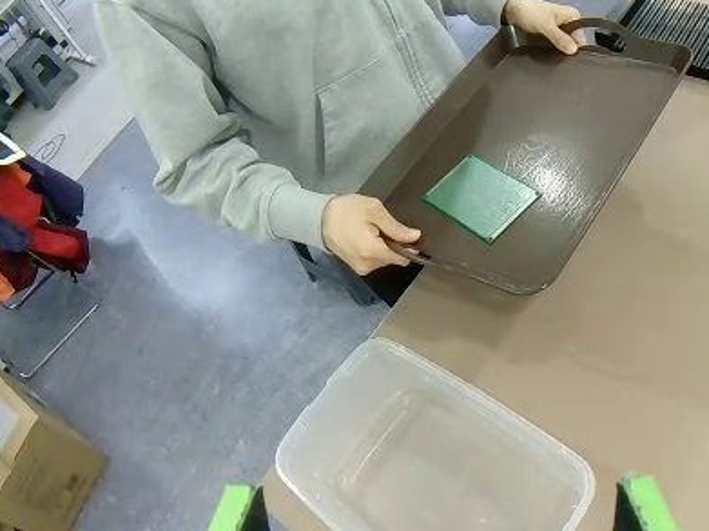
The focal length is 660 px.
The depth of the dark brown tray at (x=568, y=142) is 71.3 centimeters.
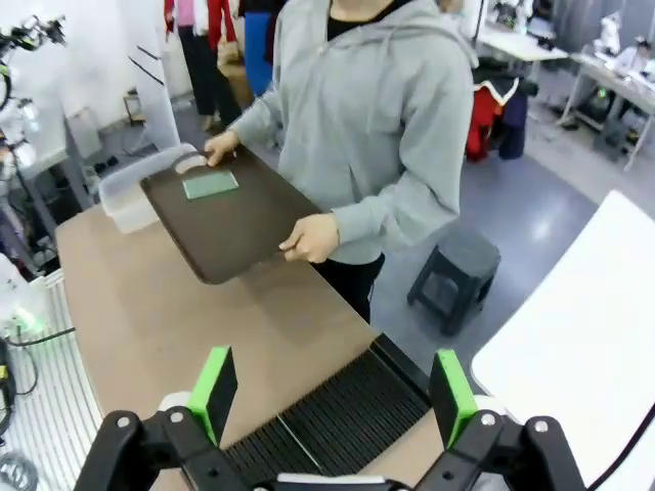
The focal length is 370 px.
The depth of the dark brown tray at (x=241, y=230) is 71.0 centimeters.
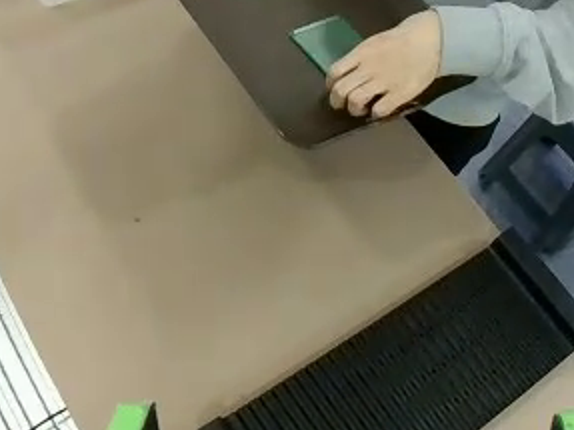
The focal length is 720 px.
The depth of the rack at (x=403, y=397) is 79.4 centimeters.
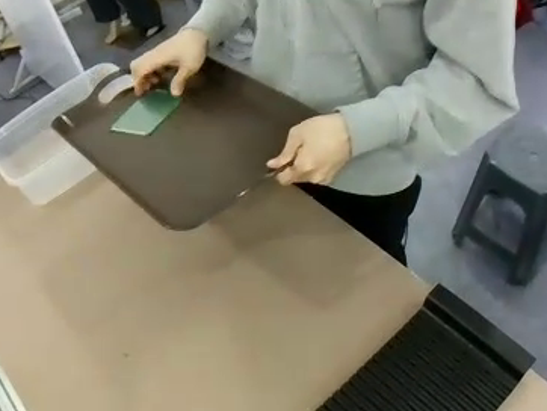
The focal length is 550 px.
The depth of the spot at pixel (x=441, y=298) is 72.9 centimeters.
